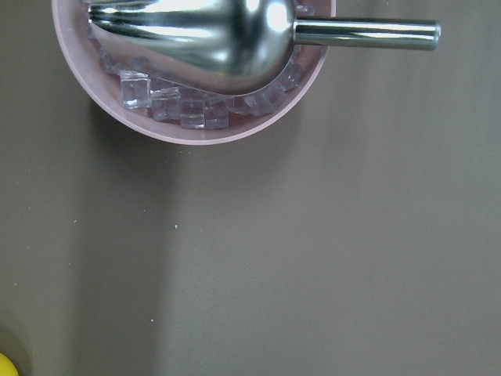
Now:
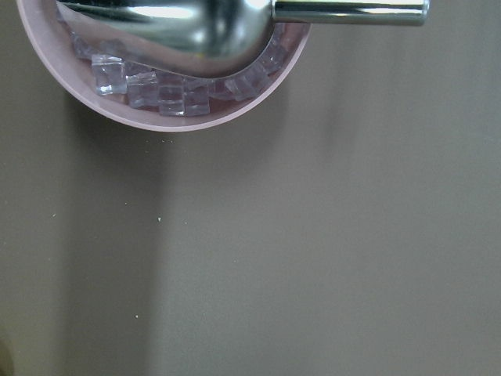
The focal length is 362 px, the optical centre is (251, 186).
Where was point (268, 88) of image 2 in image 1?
[287, 106]
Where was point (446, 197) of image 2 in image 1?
[453, 210]
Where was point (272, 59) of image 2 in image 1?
[290, 77]
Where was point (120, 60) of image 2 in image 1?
[146, 76]
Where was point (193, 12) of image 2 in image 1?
[219, 34]
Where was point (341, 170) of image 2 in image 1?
[352, 182]
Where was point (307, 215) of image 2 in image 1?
[318, 225]
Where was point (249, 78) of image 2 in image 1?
[267, 95]
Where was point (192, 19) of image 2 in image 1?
[218, 40]
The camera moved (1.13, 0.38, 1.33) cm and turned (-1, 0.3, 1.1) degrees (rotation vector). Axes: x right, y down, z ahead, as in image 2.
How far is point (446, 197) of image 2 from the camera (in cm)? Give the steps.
Match in image 1: (453, 210)
Lens distortion: small
Without the rotation = (453, 210) rotated by (1, -0.3, -1.1) degrees = (451, 200)
Parallax in x = 451 - 446 = 5 px, too small to triangulate
Depth by eye ~ 36.2 cm
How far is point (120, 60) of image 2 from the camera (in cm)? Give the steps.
Match in image 1: (146, 76)
Lens distortion: small
Without the rotation = (146, 76) rotated by (1, -0.3, -1.1) degrees = (141, 71)
Parallax in x = 141 - 120 = 21 px
Pixels from centre = 141 - 251 = -110 px
Depth = (focal length * move right - pixels from centre * move ahead) / parallax = (362 * 1.13 - (-110) * 1.33) / 21 = (409.06 - (-146.3)) / 21 = 555.36 / 21 = 26.4 cm
